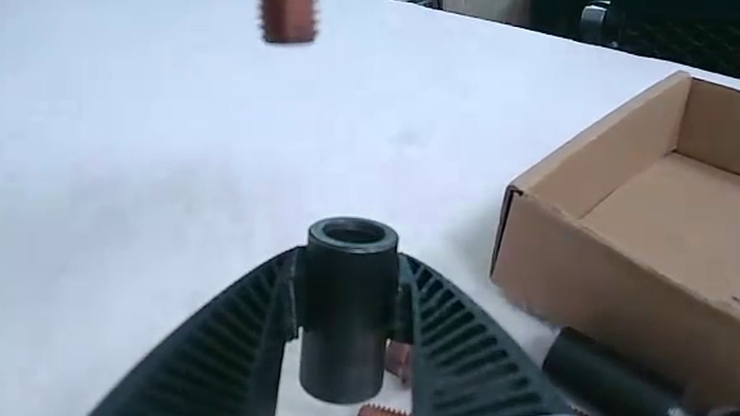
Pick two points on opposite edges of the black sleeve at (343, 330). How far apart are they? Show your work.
Real size ≈ 4.2 cm
Endpoints: (337, 404), (353, 217)
Size in the image = √((353 - 337)² + (404 - 217)²) = 188 px
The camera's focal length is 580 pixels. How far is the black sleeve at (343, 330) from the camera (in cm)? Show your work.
Distance from the camera = focal length × real size / size in the image = 580 × 4.2 / 188 = 13.0 cm
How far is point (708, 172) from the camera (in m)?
0.290
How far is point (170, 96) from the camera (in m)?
0.371
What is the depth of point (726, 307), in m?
0.158
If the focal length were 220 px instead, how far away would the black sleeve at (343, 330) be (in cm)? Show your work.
Distance from the camera = focal length × real size / size in the image = 220 × 4.2 / 188 = 4.9 cm
